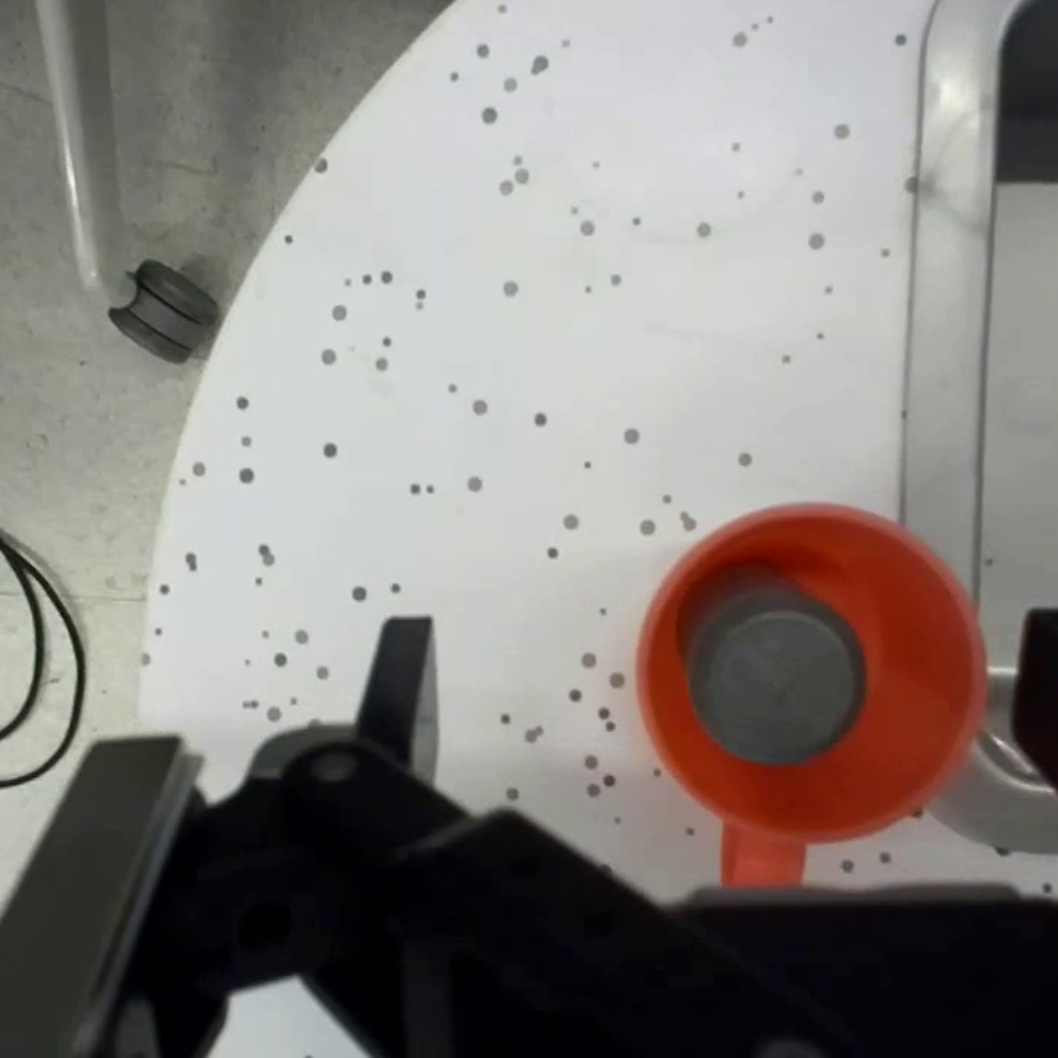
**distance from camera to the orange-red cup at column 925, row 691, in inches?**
~7.5in.

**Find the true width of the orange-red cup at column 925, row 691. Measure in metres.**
~0.058m.

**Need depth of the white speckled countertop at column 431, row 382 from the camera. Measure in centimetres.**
~23.1cm.

